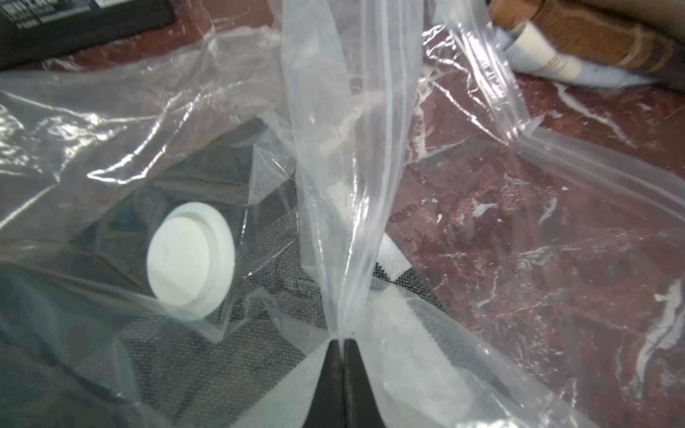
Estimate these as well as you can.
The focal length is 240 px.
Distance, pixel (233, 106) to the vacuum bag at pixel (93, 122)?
That's roughly 118mm.
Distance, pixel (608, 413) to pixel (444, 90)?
That's roughly 268mm.
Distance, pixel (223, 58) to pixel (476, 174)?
That's roughly 266mm.
